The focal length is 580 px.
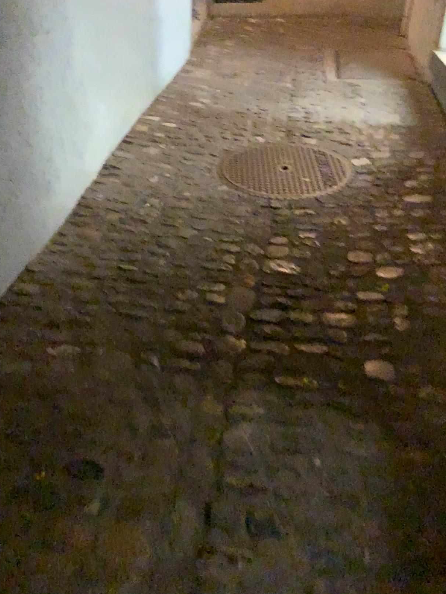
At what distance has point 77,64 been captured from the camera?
2.56 meters

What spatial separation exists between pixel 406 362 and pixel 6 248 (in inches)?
55.1

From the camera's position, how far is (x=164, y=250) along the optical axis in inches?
92.8

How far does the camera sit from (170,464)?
1505 mm

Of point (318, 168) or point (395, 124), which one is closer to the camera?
point (318, 168)

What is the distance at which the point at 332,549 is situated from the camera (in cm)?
131

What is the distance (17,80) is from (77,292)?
2.54 feet

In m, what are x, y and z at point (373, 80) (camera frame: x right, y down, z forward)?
(1.16, -1.66, 4.44)

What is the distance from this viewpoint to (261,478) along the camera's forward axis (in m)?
1.47

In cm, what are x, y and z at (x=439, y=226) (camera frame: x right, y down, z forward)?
(94, -31, 253)

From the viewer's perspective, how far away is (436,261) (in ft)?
7.51

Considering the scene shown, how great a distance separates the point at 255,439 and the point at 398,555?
44 centimetres

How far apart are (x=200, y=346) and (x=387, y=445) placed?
2.12ft

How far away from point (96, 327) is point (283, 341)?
0.62 metres

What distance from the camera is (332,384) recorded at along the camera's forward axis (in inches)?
68.4

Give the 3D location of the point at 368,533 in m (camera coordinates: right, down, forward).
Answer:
(0.33, 0.53, 1.34)

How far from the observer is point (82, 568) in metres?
1.26

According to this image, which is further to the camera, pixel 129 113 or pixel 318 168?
pixel 129 113

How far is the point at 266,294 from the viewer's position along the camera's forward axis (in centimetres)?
213

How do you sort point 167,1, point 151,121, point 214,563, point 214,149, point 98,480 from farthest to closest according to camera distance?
point 167,1, point 151,121, point 214,149, point 98,480, point 214,563

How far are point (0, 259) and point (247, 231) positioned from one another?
1038 mm

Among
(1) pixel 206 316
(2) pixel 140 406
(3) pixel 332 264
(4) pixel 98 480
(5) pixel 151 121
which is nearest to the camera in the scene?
(4) pixel 98 480

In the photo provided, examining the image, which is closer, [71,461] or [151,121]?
[71,461]
